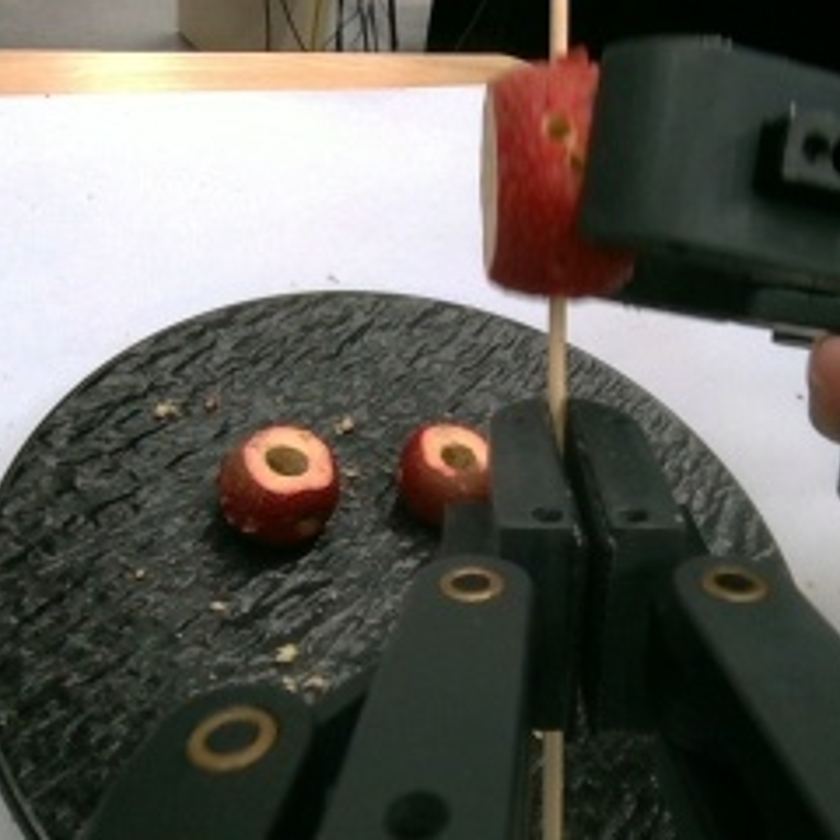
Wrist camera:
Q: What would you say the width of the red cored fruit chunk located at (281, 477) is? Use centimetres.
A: Approximately 3 cm.
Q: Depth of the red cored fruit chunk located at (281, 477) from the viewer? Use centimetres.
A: Approximately 19 cm.
